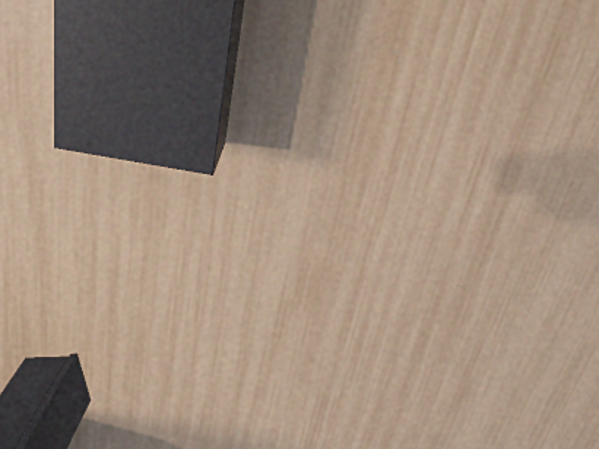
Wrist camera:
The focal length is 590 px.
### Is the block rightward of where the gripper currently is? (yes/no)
no

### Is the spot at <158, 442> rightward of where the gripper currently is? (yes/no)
no

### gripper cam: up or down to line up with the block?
up

